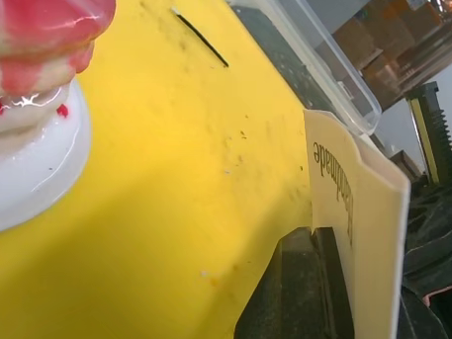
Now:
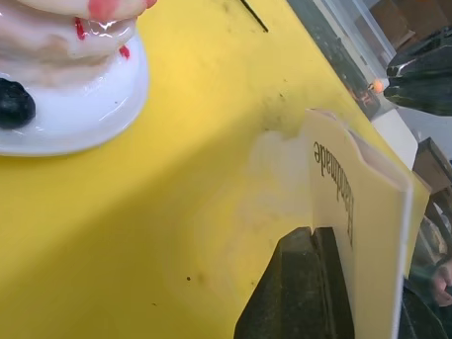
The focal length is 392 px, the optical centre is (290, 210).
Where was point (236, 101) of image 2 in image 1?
[193, 145]
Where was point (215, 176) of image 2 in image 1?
[167, 232]
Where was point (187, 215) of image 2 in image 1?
[135, 282]
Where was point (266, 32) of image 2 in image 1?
[226, 67]
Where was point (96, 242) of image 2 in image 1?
[25, 330]
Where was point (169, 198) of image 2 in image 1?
[114, 265]
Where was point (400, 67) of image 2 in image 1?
moved
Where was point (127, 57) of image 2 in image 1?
[65, 116]
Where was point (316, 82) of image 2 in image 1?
[281, 114]
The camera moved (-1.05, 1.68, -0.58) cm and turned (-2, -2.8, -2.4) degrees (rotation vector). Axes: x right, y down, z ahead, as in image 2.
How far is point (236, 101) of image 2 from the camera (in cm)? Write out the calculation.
Same point in image 1: (193, 145)
Lens distortion: small
With the camera's turn undone = (193, 145) rotated by (2, 2.8, 2.4) degrees = (216, 128)
Disparity in y = 128 - 101 = 27 px
Pixels from centre = 128 - 210 = -82 px
Depth = (focal length * move down - pixels from centre * move ahead) / disparity = (392 * 1.68 - (-82) * (-0.58)) / 27 = (658.56 - 47.56) / 27 = 611 / 27 = 22.6 cm
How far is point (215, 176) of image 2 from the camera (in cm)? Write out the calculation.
Same point in image 1: (167, 232)
Lens distortion: small
With the camera's turn undone = (167, 232) rotated by (2, 2.8, 2.4) degrees = (187, 213)
Disparity in y = 213 - 176 = 37 px
Pixels from centre = 213 - 210 = 3 px
Depth = (focal length * move down - pixels from centre * move ahead) / disparity = (392 * 1.68 - 3 * (-0.58)) / 37 = (658.56 - (-1.74)) / 37 = 660.3 / 37 = 17.8 cm
